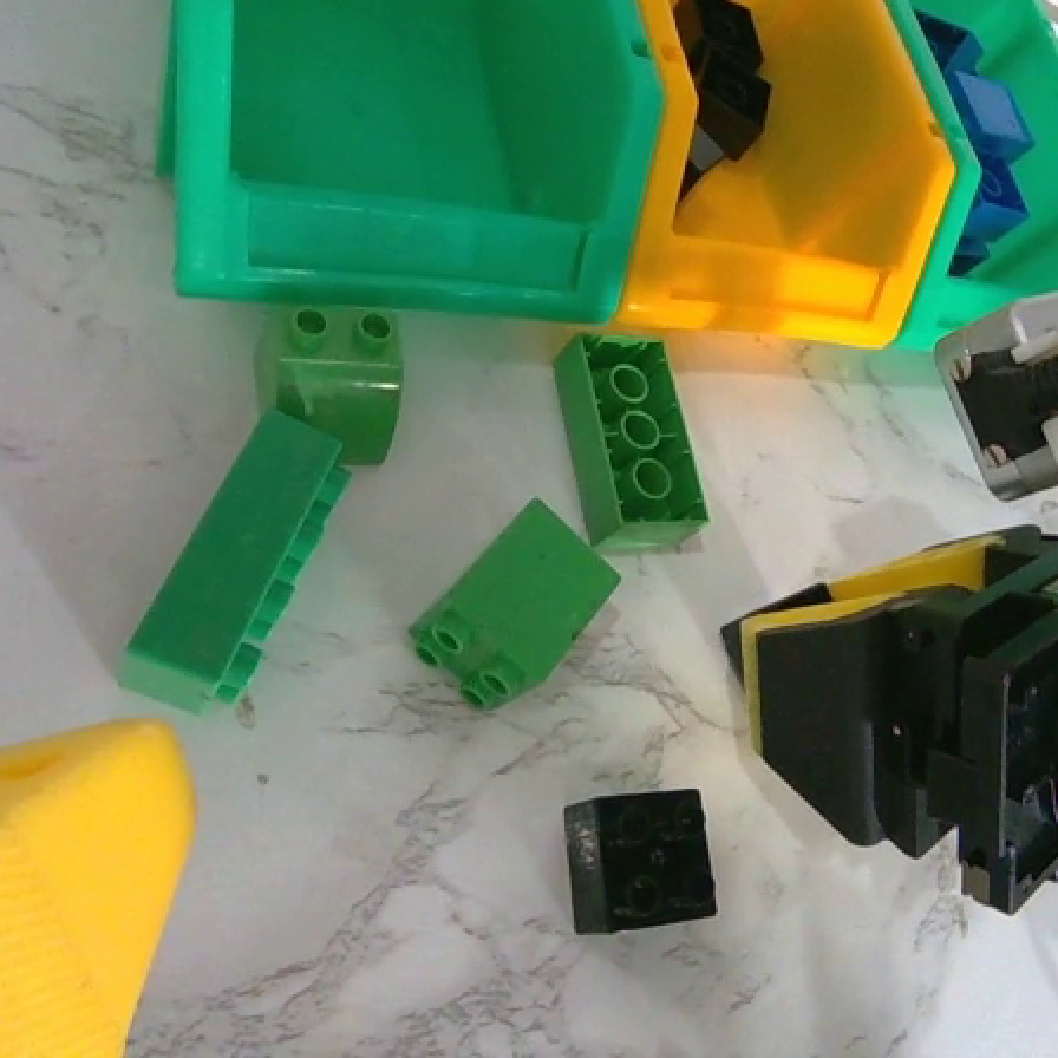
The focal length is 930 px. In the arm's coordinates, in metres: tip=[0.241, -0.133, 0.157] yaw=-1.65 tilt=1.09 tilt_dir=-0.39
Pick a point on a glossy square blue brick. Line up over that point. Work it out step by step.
Glossy square blue brick: at (985, 102)
Spot straight below the gripper: (318, 876)
Gap right in the image ~ 0.201 m
Gap up in the image ~ 0.305 m
Image right, in the arm's axes = (cos(yaw), sin(yaw)) = (cos(-1.65), sin(-1.65)) = (-0.079, -0.997)
Image up, in the arm's axes = (-sin(yaw), cos(yaw)) = (0.997, -0.079)
Move = gap right * image right + gap up * image up = 0.201 * (-0.079, -0.997) + 0.305 * (0.997, -0.079) = (0.288, -0.224) m
New position = tip + move = (0.241, -0.133) + (0.288, -0.224) = (0.529, -0.357) m
Length of the move = sqrt(0.288**2 + (-0.224)**2) = 0.365 m
Lined up before the move (within 0.02 m)? 0.365 >= 0.02, so no
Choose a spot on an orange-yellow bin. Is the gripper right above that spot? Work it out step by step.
Orange-yellow bin: at (827, 268)
Spot straight below the gripper: (318, 876)
Gap right in the image ~ 0.125 m
Gap up in the image ~ 0.197 m
Image right, in the arm's axes = (cos(yaw), sin(yaw)) = (cos(-1.65), sin(-1.65)) = (-0.079, -0.997)
Image up, in the arm's axes = (-sin(yaw), cos(yaw)) = (0.997, -0.079)
Move = gap right * image right + gap up * image up = 0.125 * (-0.079, -0.997) + 0.197 * (0.997, -0.079) = (0.187, -0.140) m
New position = tip + move = (0.241, -0.133) + (0.187, -0.140) = (0.428, -0.273) m
Length of the move = sqrt(0.187**2 + (-0.140)**2) = 0.234 m
Lined up (within 0.02 m)? 0.234 >= 0.02, so no
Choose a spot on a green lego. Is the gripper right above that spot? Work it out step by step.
Green lego: at (523, 603)
Spot straight below the gripper: (318, 876)
Gap right in the image ~ 0.031 m
Gap up in the image ~ 0.063 m
Image right, in the arm's axes = (cos(yaw), sin(yaw)) = (cos(-1.65), sin(-1.65)) = (-0.079, -0.997)
Image up, in the arm's axes = (-sin(yaw), cos(yaw)) = (0.997, -0.079)
Move = gap right * image right + gap up * image up = 0.031 * (-0.079, -0.997) + 0.063 * (0.997, -0.079) = (0.060, -0.036) m
New position = tip + move = (0.241, -0.133) + (0.060, -0.036) = (0.301, -0.169) m
Length of the move = sqrt(0.060**2 + (-0.036)**2) = 0.070 m
Lined up (within 0.02 m)? 0.070 >= 0.02, so no
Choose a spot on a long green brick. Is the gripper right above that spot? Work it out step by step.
Long green brick: at (624, 419)
Spot straight below the gripper: (318, 876)
Gap right in the image ~ 0.062 m
Gap up in the image ~ 0.130 m
Image right, in the arm's axes = (cos(yaw), sin(yaw)) = (cos(-1.65), sin(-1.65)) = (-0.079, -0.997)
Image up, in the arm's axes = (-sin(yaw), cos(yaw)) = (0.997, -0.079)
Move = gap right * image right + gap up * image up = 0.062 * (-0.079, -0.997) + 0.130 * (0.997, -0.079) = (0.125, -0.072) m
New position = tip + move = (0.241, -0.133) + (0.125, -0.072) = (0.366, -0.205) m
Length of the move = sqrt(0.125**2 + (-0.072)**2) = 0.144 m
Lined up (within 0.02 m)? 0.144 >= 0.02, so no
